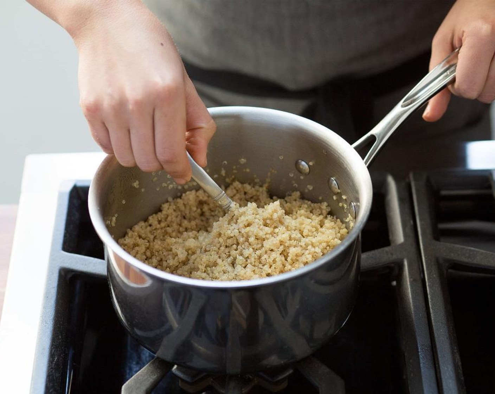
1. i wonder if the stainless steel saucepan @ <257, 302> is wider than 9 centimetres
yes
2. real length of the pot rim @ <252, 282>, in centimetres? A rough figure will do. Write numbers in words.
twenty centimetres
3. Quick check: how far is the stainless steel saucepan @ <257, 302> from the pot rim @ <252, 282>, in centimetres? A rough figure will do. Write numbers in words.
two centimetres
